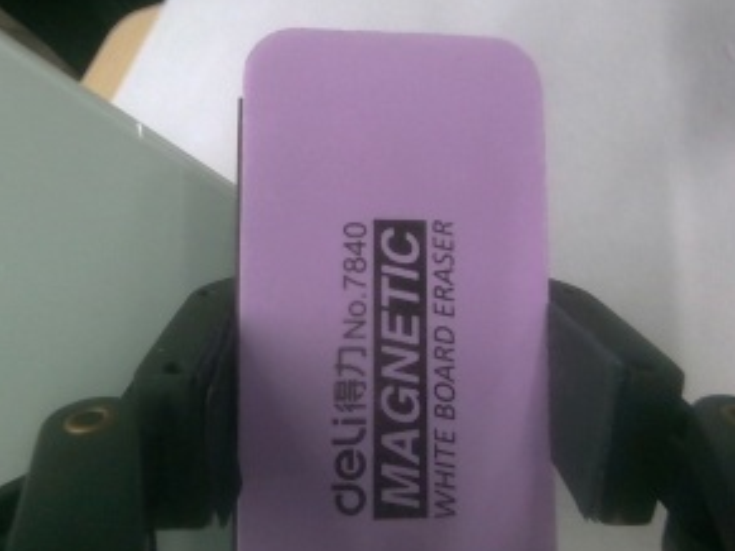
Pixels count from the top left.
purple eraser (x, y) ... (397,309)
